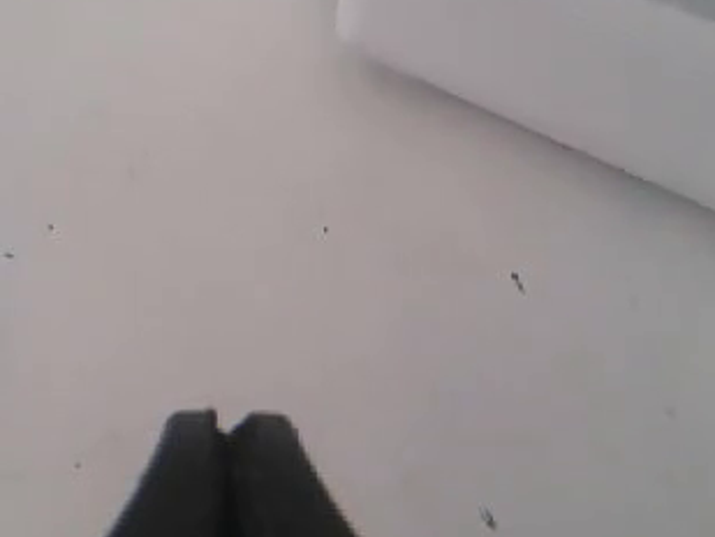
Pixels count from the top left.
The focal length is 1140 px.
**Compute the depth of point (188, 204) in camera coordinates. Reply in plain English.**
Point (188, 204) sits about 330 mm away.

**How much more remote from the camera is point (392, 290) than point (512, 505)? Reply in plain English.**
Point (392, 290) is 46 mm farther back.

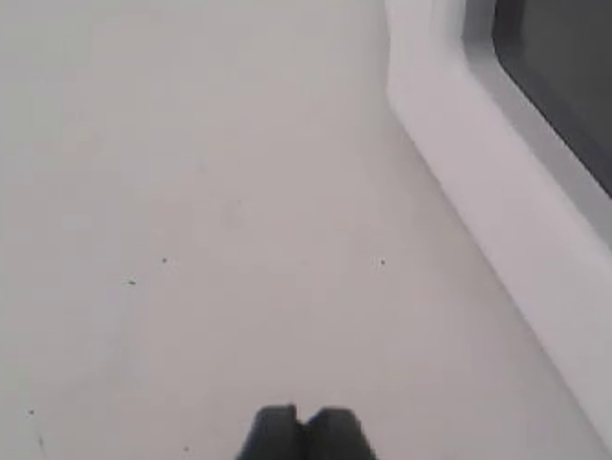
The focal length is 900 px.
**Compute the depth of point (270, 193) in camera coordinates. Reply in plain English.**
Point (270, 193) sits about 357 mm away.

**How much more remote from the camera is point (17, 11) than point (391, 266)? Reply in plain English.**
Point (17, 11) is 142 mm farther back.

